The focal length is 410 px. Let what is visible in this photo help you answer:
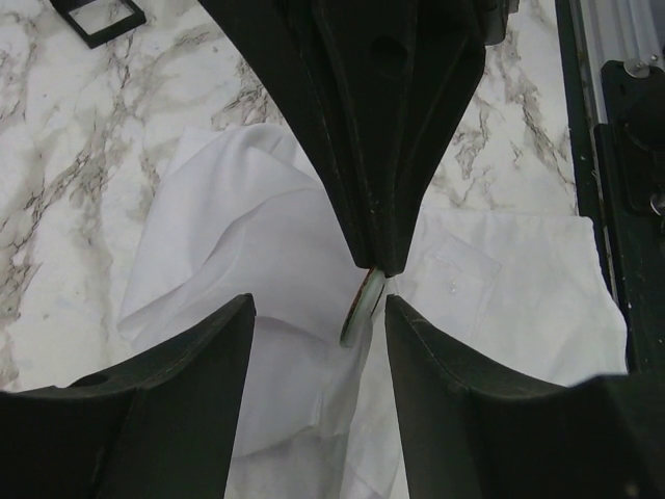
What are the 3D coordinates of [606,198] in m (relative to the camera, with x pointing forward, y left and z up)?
(0.409, -0.275, 0.057)

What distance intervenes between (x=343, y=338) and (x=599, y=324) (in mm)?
305

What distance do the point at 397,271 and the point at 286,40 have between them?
8.4cm

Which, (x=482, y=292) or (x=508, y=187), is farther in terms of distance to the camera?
(x=508, y=187)

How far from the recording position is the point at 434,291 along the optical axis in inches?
13.77

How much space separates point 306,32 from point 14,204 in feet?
1.244

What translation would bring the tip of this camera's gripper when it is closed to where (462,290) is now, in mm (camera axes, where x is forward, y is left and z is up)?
(204, -117, -13)

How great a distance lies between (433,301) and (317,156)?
0.253 metres

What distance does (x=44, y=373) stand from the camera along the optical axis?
0.304 meters

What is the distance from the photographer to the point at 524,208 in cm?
39.2

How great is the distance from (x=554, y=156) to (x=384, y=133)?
15.19 inches

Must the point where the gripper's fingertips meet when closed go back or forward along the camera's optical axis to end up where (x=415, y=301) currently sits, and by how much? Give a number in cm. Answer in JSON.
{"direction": "forward", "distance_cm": 19.5}

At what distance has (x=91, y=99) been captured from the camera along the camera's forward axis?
40.1 centimetres

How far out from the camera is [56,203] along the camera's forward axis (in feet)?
1.170

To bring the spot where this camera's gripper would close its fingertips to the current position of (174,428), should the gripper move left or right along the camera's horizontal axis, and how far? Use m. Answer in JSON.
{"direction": "left", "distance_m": 0.025}

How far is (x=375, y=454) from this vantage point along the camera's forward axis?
11.76 inches

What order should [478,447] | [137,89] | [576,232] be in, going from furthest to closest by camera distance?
1. [137,89]
2. [576,232]
3. [478,447]

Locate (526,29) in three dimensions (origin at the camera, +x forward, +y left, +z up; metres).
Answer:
(0.487, -0.231, 0.272)

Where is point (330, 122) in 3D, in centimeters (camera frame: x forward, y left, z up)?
(11.0, 0.1, 3.6)

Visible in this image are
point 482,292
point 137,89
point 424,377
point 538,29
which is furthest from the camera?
point 538,29

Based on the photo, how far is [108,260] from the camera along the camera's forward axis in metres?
0.341

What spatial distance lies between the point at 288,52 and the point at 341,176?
0.037m

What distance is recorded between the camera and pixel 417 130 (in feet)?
0.399

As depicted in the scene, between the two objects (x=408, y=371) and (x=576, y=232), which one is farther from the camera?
(x=576, y=232)

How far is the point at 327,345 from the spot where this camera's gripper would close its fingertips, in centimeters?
2.7

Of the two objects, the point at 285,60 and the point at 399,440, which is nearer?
the point at 285,60

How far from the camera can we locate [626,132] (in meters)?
0.428
